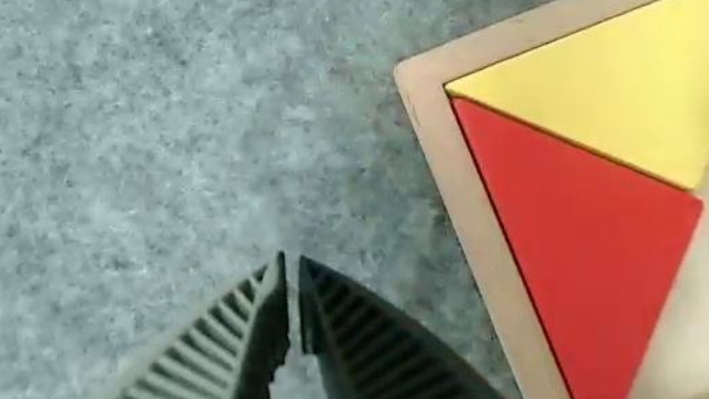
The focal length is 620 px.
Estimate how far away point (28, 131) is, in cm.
17.6
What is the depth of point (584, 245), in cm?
15.8
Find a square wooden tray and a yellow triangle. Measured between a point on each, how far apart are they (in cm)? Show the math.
Square wooden tray: at (480, 205), depth ≈ 16.2 cm
Yellow triangle: at (631, 90), depth ≈ 16.3 cm
Difference in the image plane ≈ 5.0 cm
Depth difference = 16.3 - 16.2 = 0.1 cm
Total distance = √(difference in the image plane² + depth difference²) = √(5.0² + 0.1²) = 5.0 cm
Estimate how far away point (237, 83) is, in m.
0.174
